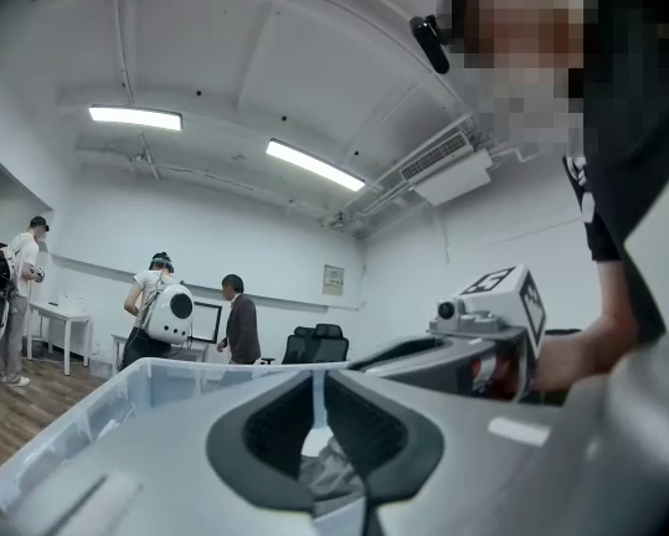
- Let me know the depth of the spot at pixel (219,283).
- 249.4cm.
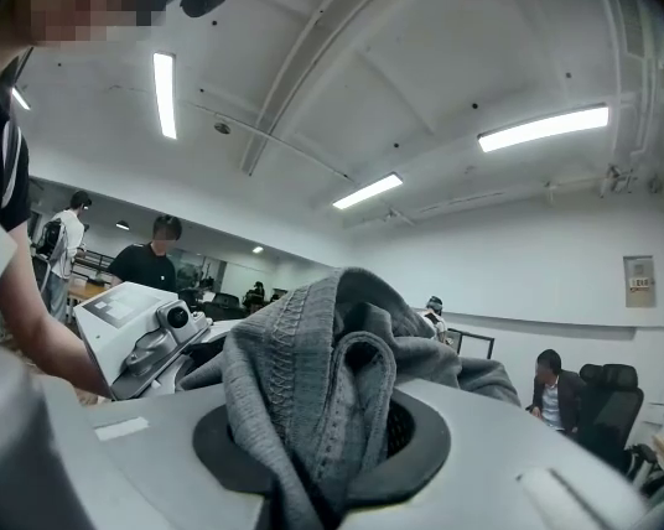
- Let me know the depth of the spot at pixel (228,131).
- 163.9cm.
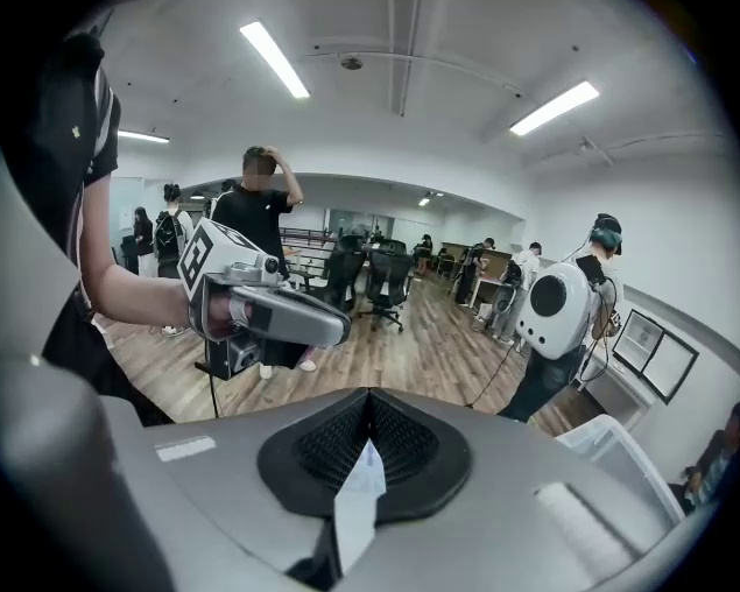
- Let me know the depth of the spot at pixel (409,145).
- 243.8cm.
